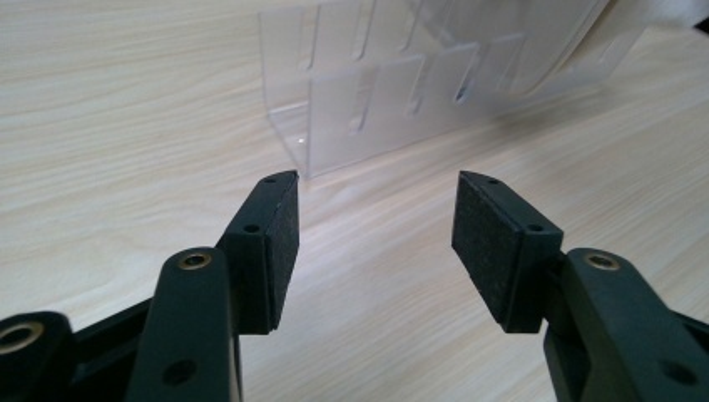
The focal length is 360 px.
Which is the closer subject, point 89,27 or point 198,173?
point 198,173

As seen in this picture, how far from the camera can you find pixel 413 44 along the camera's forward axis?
0.870ft

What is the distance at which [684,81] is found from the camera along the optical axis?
34.9 cm

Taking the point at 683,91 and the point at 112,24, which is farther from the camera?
the point at 683,91

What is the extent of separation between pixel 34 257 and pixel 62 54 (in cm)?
16.8

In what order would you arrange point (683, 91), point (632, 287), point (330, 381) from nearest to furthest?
point (632, 287) < point (330, 381) < point (683, 91)

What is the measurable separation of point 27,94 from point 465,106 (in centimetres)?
27.8

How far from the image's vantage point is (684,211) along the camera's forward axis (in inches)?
9.38

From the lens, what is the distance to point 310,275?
177 millimetres

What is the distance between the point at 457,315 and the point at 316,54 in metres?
0.172

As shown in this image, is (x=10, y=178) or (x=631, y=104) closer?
(x=10, y=178)

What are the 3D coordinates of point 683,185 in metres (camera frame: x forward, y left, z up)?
(0.254, -0.232, 0.011)

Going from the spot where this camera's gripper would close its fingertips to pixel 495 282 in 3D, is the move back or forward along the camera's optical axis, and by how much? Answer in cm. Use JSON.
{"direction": "back", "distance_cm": 2.5}

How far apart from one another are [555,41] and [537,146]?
0.296 feet

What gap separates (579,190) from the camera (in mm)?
238

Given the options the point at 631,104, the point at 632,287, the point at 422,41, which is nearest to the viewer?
the point at 632,287

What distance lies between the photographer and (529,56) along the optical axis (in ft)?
0.685

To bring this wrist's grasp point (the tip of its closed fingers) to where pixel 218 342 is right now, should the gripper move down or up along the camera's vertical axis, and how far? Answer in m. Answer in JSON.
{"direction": "down", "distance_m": 0.019}

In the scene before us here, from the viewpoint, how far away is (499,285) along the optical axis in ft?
0.281

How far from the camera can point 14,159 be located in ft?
0.637

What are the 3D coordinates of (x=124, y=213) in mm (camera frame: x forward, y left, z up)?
(184, 117, -6)

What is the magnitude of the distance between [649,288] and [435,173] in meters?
0.169

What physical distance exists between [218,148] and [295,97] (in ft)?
0.202

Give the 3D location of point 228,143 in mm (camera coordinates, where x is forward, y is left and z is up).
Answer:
(222, 78, 36)

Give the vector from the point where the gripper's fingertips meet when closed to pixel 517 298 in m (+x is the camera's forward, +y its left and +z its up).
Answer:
(-0.030, -0.027, -0.020)

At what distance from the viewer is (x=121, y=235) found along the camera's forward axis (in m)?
0.176

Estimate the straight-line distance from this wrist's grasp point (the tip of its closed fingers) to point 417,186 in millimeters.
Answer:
114
